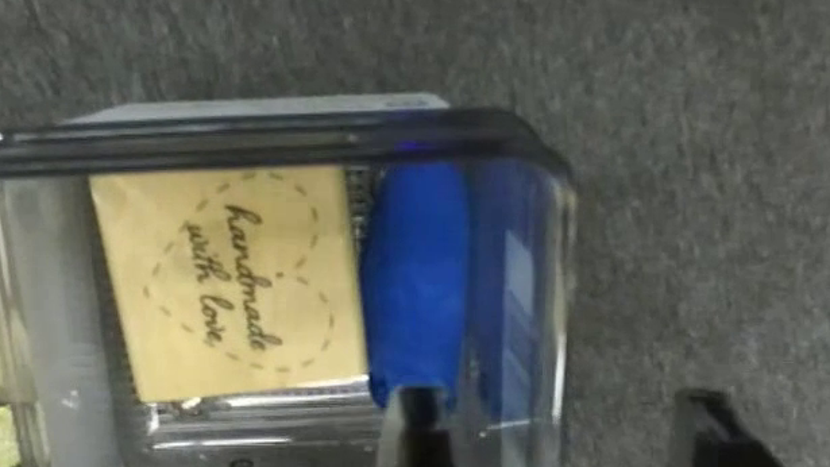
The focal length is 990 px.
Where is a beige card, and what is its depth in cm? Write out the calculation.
Pixel: (228, 239)
Endpoints: (114, 291), (355, 262)
Apparent span = √((355 − 114)² + (291 − 262)²) = 243 px
Actual span ≈ 5.0 cm
Distance = focal length × actual span ÷ apparent span = 990 × 5.0 ÷ 243 = 20.4 cm
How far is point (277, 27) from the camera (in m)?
0.23
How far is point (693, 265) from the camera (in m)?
0.26
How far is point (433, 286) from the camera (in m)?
0.21
